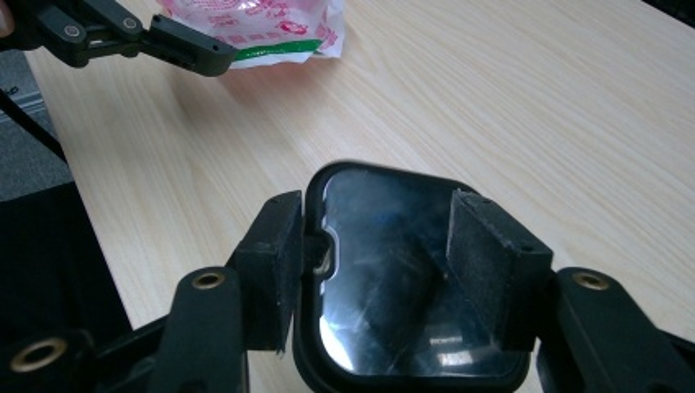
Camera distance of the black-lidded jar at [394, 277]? ~4.2 inches.
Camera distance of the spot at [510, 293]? ~2.8 inches.
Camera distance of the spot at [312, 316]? ~3.7 inches.
